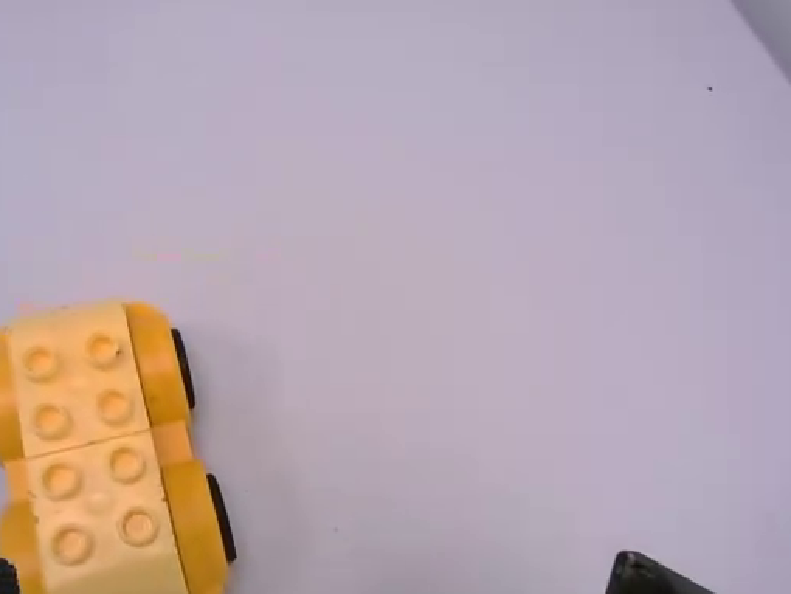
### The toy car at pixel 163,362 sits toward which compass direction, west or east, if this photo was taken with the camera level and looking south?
east

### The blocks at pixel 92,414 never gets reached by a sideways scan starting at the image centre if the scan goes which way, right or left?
right

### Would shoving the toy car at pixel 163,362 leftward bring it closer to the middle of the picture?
no

